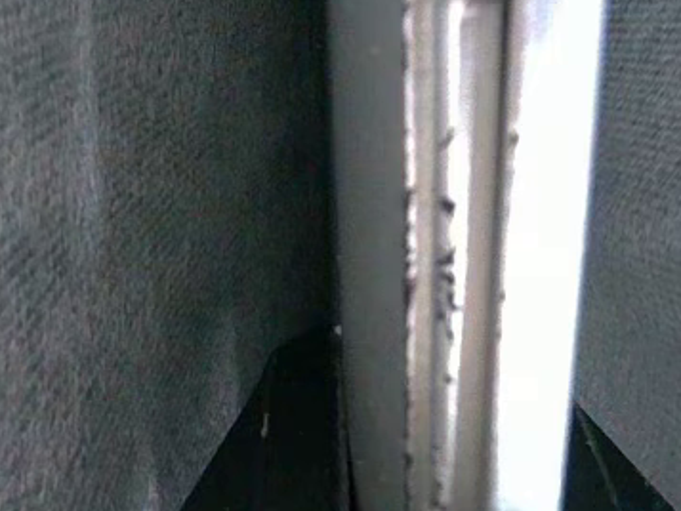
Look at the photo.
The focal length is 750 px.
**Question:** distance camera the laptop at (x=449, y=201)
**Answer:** 2.1 inches, roughly.

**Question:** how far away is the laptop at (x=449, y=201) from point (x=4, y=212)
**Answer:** About 1.6 inches apart.

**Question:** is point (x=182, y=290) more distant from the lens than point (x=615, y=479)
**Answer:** yes

